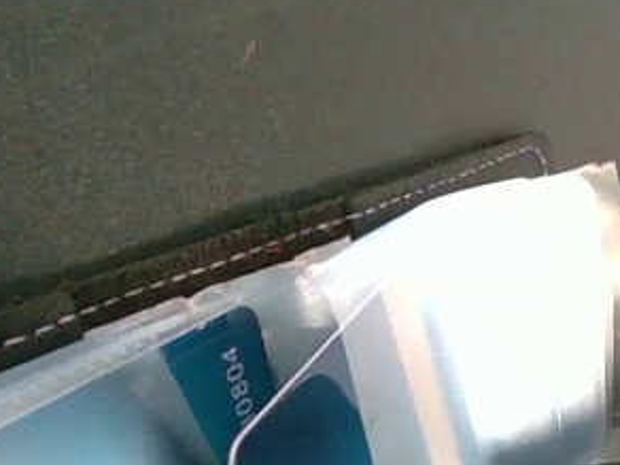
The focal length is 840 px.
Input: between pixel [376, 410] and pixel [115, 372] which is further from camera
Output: pixel [376, 410]
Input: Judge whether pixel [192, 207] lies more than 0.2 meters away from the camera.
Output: no
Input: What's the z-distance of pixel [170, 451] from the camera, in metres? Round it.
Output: 0.09
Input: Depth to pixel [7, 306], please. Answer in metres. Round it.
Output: 0.09
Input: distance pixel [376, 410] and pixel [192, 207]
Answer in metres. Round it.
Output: 0.03
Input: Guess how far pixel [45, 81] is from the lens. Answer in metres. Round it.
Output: 0.09
